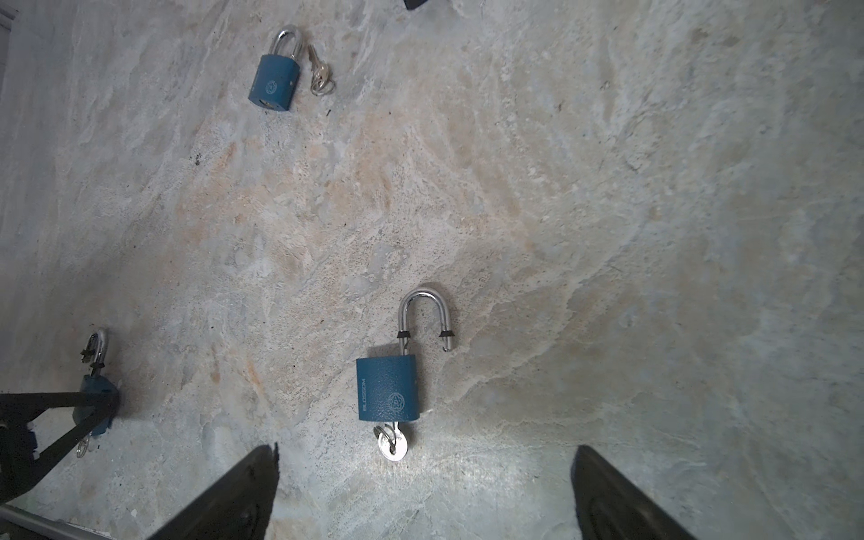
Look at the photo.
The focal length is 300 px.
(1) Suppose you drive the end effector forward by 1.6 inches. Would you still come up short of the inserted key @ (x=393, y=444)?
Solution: Yes.
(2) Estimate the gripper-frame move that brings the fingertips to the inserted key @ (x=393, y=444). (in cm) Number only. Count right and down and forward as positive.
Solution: -1.2, 6.7, 5.9
